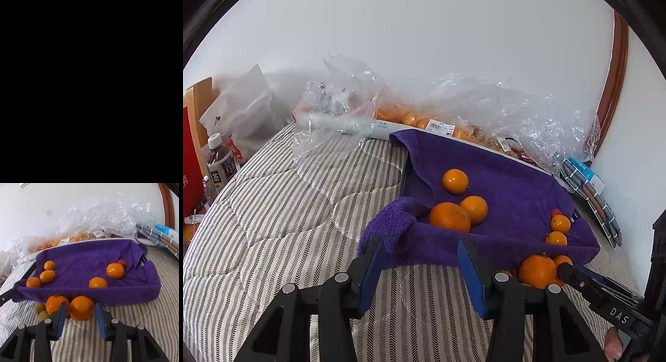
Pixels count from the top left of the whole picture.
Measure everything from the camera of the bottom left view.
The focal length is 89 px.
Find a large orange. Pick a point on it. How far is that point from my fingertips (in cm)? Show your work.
Where the fingertips would meet: pixel (81, 305), depth ≈ 12.9 cm
Large orange: pixel (81, 307), depth ≈ 11.8 cm
Ahead = object depth - fingertip depth = 11.8 - 12.9 = -1.1 cm
Right of the fingertips ≈ 0.0 cm
Down from the fingertips ≈ -0.1 cm
Distance = sqrt(ahead^2 + right^2 + down^2) = sqrt((-1.1)^2 + 0.0^2 + (-0.1)^2) = 1.1 cm
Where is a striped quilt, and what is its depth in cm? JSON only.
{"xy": [144, 321], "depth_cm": 10.4}
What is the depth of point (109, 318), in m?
0.082
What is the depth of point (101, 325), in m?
0.081
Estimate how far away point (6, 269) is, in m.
0.447
